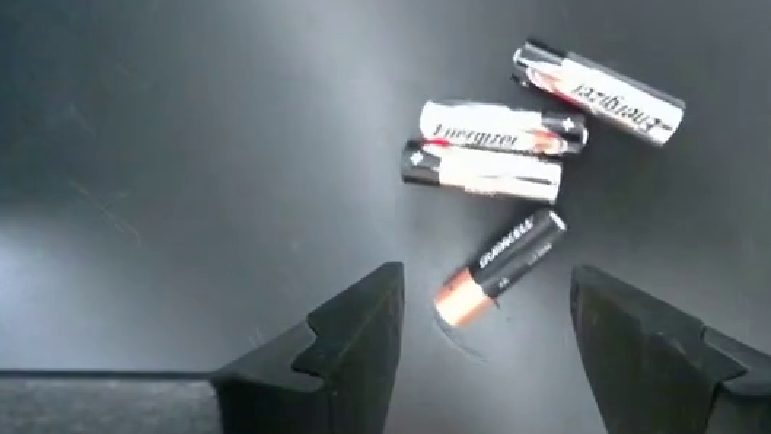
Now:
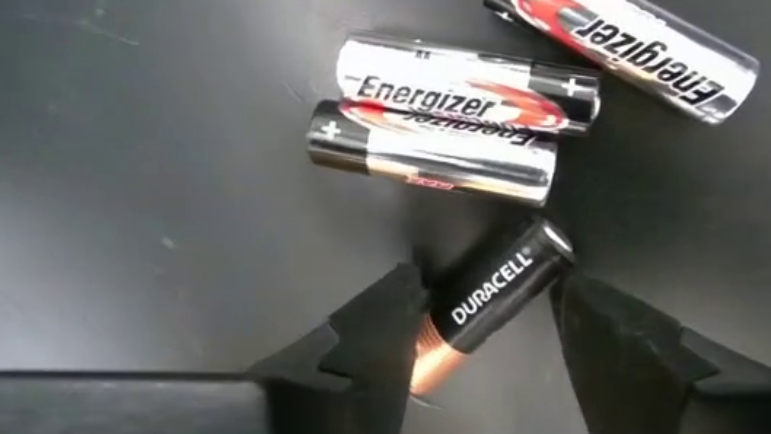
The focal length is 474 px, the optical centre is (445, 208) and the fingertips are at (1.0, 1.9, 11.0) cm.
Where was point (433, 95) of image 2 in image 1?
[481, 134]
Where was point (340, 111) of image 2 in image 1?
[421, 147]
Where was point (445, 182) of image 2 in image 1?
[489, 190]
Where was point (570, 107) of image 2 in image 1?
[568, 138]
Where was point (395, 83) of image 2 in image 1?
[457, 128]
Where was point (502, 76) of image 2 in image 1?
[524, 120]
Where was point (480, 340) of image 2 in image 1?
[499, 283]
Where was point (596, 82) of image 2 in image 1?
[583, 120]
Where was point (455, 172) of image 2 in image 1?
[495, 183]
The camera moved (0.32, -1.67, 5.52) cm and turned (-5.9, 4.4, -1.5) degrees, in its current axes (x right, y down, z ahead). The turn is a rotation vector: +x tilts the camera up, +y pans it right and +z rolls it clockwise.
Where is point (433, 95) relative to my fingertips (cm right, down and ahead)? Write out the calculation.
In image 1: (481, 134)
Lens distortion: small
Corrected for the turn = (481, 134) rotated by (5.9, -4.4, 1.5) degrees = (447, 84)
Parallax in x = 447 − 433 = 14 px
Pixels from centre = 447 − 445 = 2 px
Depth = (focal length × move right − pixels from centre × move ahead) / parallax = (474 × 0.32 − 2 × 5.52) / 14 = (151.68 − 11.04) / 14 = 140.64 / 14 = 10.0 cm
Right of the camera = (x − centre x) × depth / focal length = (433 − 445) × 10.0 / 474 = -0.3 cm
Down from the camera = (y − centre y) × depth / focal length = (95 − 208) × 10.0 / 474 = -2.4 cm
From the fingertips = (right, down, depth) − fingertips = (-0.3, -2.4, 10.0) − (1.0, 1.9, 11.0) = (-1.3, -4.3, -1.0) cm
If I closed now, would that point be between the fingertips? no
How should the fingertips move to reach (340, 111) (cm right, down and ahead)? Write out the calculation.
In image 1: (421, 147)
Lens distortion: small
Corrected for the turn = (421, 147) rotated by (5.9, -4.4, 1.5) degrees = (386, 95)
Parallax in x = 386 − 340 = 46 px
Pixels from centre = 386 − 445 = -59 px
Depth = (focal length × move right − pixels from centre × move ahead) / parallax = (474 × 0.32 − (-59) × 5.52) / 46 = (151.68 − (-325.68)) / 46 = 477.36 / 46 = 10.4 cm
Right of the camera = (x − centre x) × depth / focal length = (340 − 445) × 10.4 / 474 = -2.3 cm
Down from the camera = (y − centre y) × depth / focal length = (111 − 208) × 10.4 / 474 = -2.1 cm
From the fingertips = (right, down, depth) − fingertips = (-2.3, -2.1, 10.4) − (1.0, 1.9, 11.0) = (-3.3, -4.0, -0.6) cm
If I closed now, would that point be between the fingertips? no
